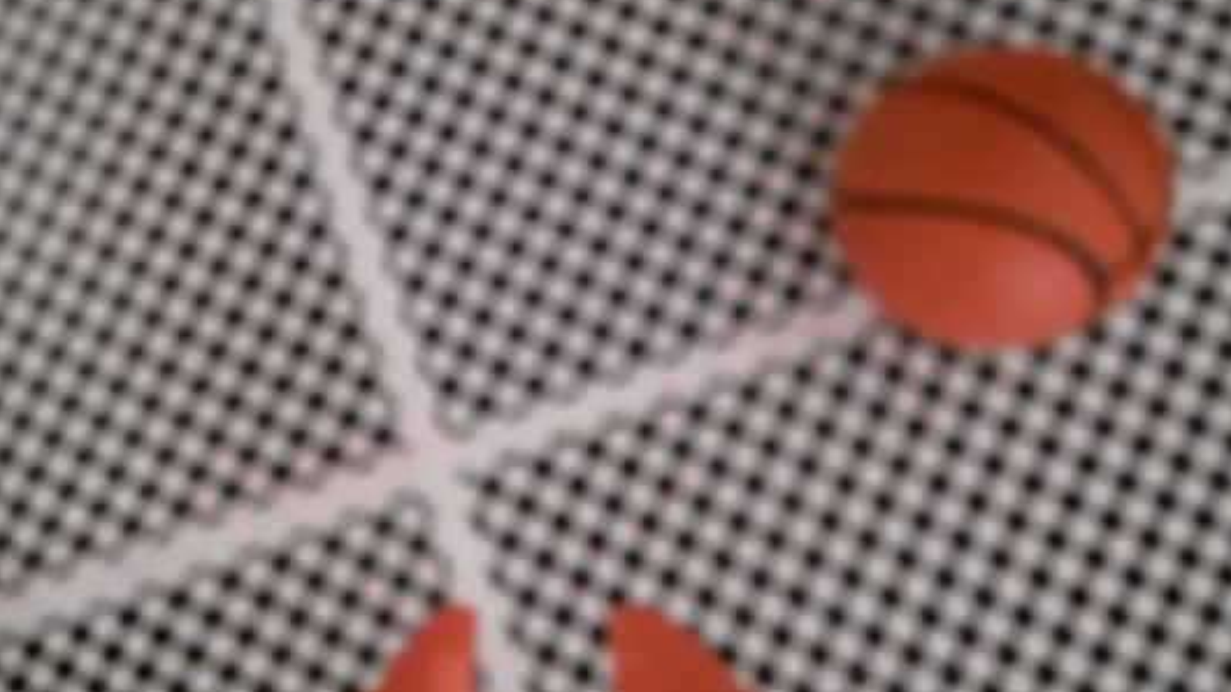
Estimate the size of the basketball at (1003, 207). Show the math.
Real span ≈ 5.6 cm
Edge pixels: (1003, 47), (1003, 344)
Span in pixels = 344 − 47 = 297 px
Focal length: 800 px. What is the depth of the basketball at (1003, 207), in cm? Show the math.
Distance = focal length × real span ÷ span in pixels = 800 × 5.6 ÷ 297 = 15.1 cm
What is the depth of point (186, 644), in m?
0.20
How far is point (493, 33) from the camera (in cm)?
21.0
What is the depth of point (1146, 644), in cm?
18.9
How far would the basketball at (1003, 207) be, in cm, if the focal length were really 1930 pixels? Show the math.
Distance = focal length × real span ÷ span in pixels = 1930 × 5.6 ÷ 297 = 36.4 cm
